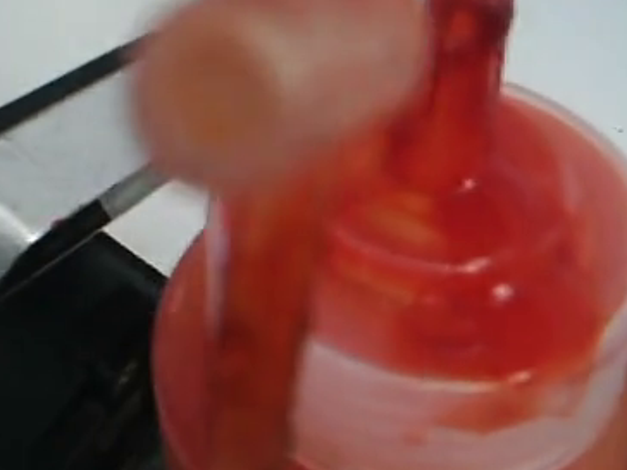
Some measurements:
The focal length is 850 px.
- From where this photo was taken, how far away is the spot at pixel [35, 12] (m)? Digits only.
= 0.634
- From where this photo was taken, how far away is the spot at pixel [519, 76] (m)? Digits only.
= 0.576
- From where this photo was taken, how far away is the spot at pixel [569, 12] (m)? Digits only.
= 0.647
- From where this photo was taken, how far away is the spot at pixel [16, 262] (m)? Digits only.
= 0.164
- From where this photo was taken, how far away is the spot at pixel [9, 169] (m)? Digits only.
= 0.168
- From where this photo was taken, how far away is the spot at pixel [143, 310] (m)? Digits only.
= 0.202
